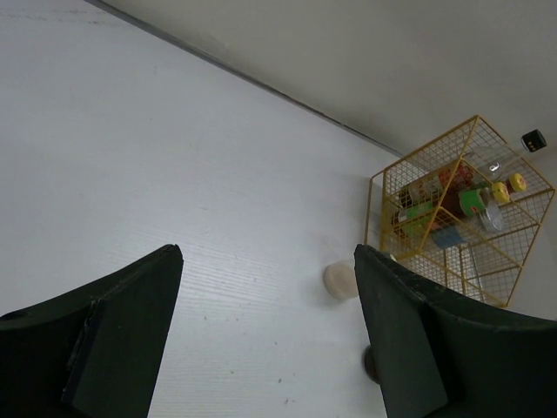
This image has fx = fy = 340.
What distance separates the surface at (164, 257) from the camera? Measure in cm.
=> 12.5 centimeters.
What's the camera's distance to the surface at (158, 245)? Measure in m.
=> 0.421 meters.
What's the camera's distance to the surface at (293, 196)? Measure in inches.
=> 22.8 inches.
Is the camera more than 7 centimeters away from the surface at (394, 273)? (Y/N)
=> Y.
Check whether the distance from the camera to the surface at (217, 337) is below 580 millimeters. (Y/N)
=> Y.
